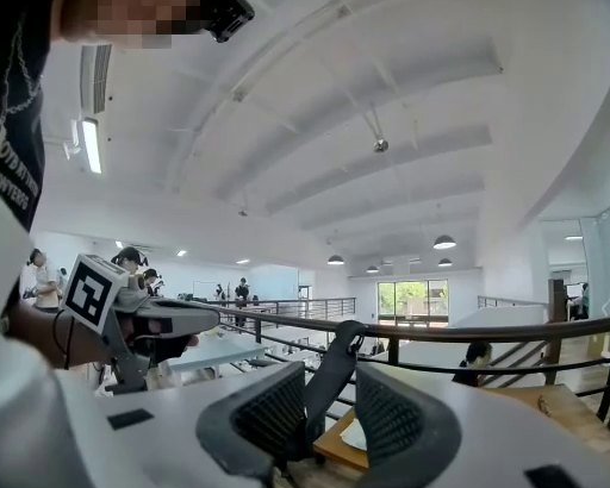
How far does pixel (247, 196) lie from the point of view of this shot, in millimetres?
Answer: roughly 4691 millimetres
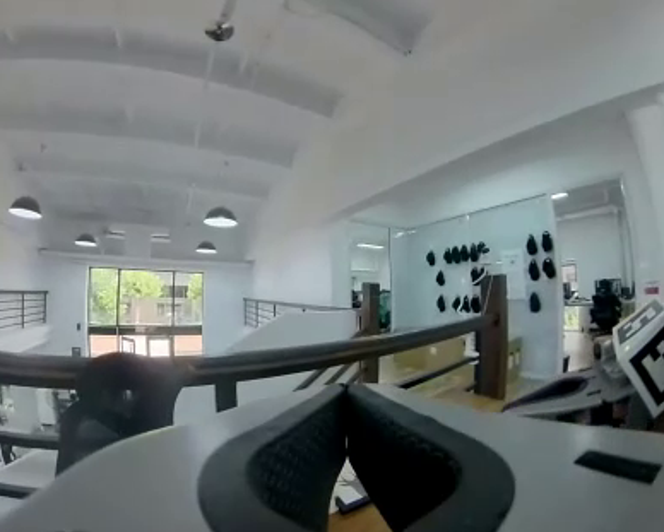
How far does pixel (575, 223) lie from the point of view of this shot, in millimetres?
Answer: roughly 4594 millimetres
